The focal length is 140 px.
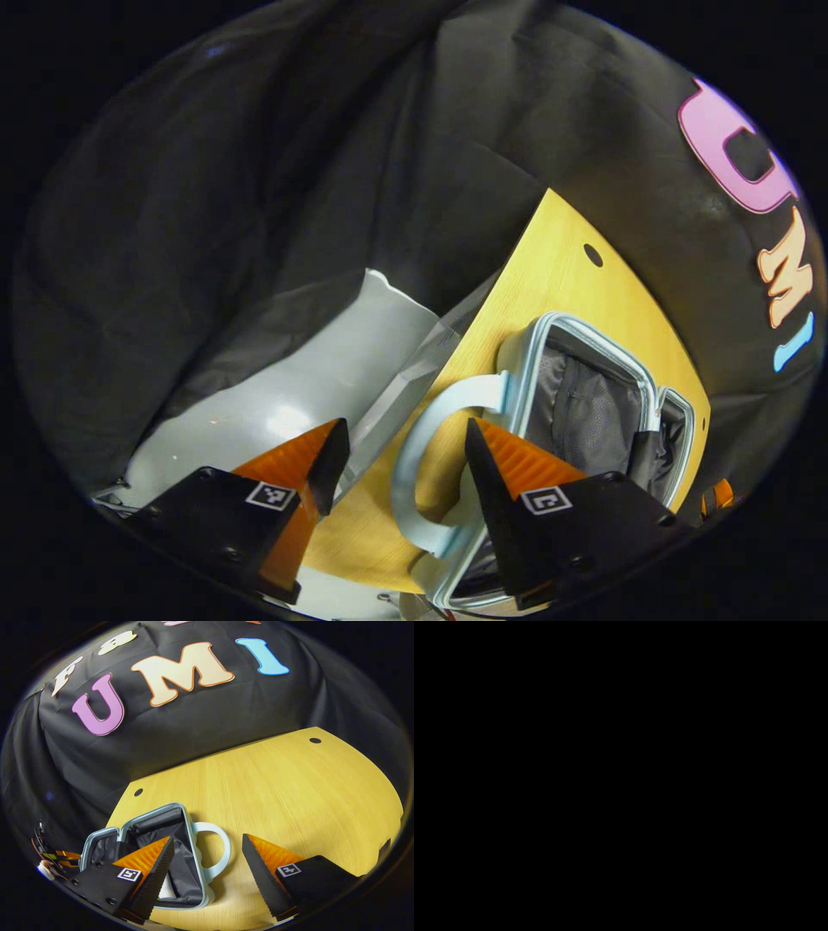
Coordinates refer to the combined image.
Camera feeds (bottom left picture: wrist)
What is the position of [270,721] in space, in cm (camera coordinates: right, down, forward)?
(29.7, -29.5, 55.9)

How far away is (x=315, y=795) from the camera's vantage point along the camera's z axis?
29.4 centimetres

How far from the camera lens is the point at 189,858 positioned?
24.8cm

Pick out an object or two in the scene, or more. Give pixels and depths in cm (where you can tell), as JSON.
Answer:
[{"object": "pale blue suitcase", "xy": [182, 873], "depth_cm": 23.1}, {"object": "white tube", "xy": [166, 893]}, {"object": "yellow table", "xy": [296, 793], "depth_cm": 32.9}]

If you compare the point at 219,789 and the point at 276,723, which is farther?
the point at 276,723

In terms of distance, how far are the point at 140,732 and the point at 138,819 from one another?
0.41m

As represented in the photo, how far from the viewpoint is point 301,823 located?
0.26 m

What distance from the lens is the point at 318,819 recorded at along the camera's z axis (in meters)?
0.24

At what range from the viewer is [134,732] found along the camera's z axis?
20.48 inches

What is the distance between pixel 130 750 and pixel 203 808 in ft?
1.51

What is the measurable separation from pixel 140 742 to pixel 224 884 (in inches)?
25.78

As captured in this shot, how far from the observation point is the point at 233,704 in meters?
0.50

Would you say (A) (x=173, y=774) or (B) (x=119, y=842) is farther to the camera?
(A) (x=173, y=774)

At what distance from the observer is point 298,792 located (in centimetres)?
33.0

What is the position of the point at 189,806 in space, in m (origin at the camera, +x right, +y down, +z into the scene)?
(-0.060, 0.114, 0.439)

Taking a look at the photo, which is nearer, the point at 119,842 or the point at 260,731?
the point at 119,842

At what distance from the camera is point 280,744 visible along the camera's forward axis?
551 mm

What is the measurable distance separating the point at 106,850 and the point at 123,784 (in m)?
0.47
